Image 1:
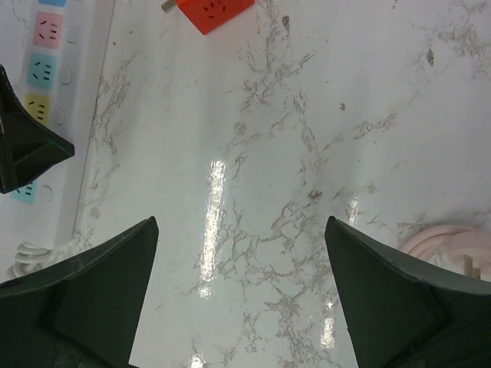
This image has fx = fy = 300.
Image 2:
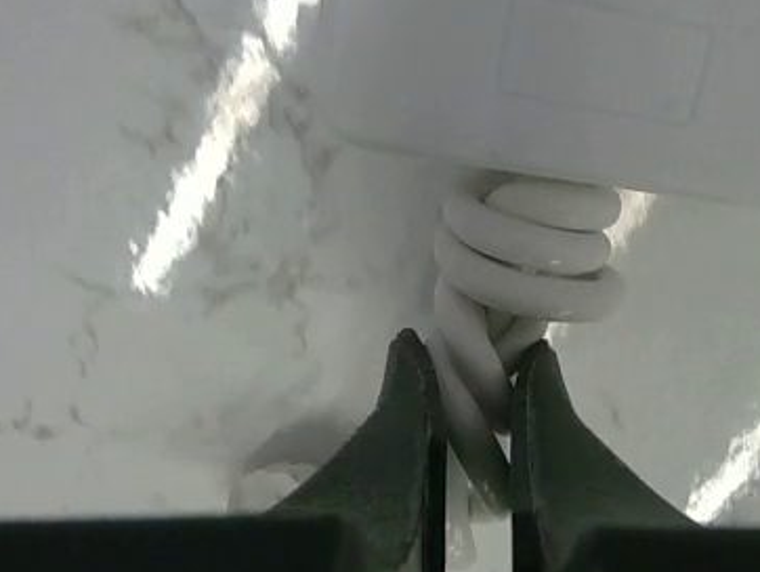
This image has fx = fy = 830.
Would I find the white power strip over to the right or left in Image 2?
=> right
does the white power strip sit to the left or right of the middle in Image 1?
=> left
